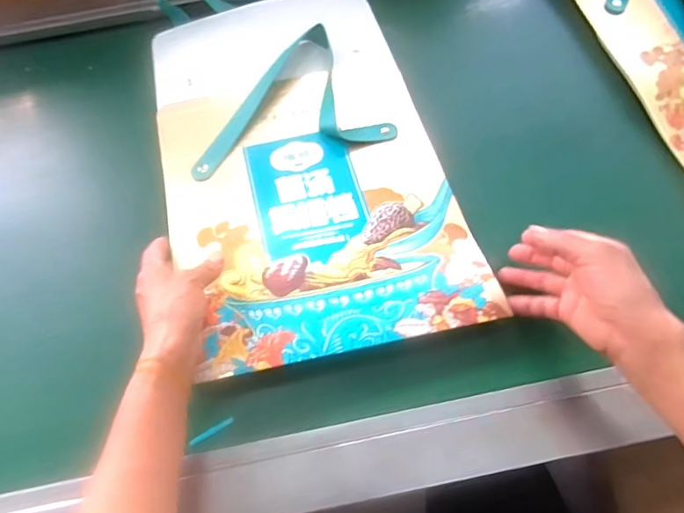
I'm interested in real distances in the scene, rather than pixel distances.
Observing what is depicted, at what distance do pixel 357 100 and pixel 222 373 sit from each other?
0.345 meters

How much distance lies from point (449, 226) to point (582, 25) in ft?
1.153

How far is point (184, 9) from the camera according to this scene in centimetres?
62.6

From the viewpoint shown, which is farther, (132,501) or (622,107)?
(622,107)

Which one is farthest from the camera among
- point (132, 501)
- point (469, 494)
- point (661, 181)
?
point (661, 181)

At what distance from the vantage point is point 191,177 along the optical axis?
52.8 cm

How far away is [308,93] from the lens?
0.576 m

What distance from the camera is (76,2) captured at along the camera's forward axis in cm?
126.5

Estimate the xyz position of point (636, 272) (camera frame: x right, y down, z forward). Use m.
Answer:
(0.204, 0.012, 0.369)

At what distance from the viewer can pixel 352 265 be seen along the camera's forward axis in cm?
47.5

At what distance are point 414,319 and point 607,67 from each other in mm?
419

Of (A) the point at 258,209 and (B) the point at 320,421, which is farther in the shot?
(B) the point at 320,421

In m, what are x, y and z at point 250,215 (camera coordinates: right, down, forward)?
(-0.098, -0.042, 0.507)

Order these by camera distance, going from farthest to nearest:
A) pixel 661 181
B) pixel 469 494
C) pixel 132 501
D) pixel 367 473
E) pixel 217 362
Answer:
1. pixel 661 181
2. pixel 469 494
3. pixel 367 473
4. pixel 217 362
5. pixel 132 501

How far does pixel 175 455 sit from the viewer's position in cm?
33.9

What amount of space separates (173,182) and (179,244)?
0.082m

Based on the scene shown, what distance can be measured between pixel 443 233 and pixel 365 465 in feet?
0.778

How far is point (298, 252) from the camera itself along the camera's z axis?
47.8cm

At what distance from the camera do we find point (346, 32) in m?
0.611

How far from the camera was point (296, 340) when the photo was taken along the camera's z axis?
1.402 ft

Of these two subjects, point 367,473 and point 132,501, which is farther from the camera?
point 367,473

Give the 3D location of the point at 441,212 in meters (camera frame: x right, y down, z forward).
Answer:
(0.098, -0.043, 0.512)

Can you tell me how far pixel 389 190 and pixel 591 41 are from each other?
13.33 inches
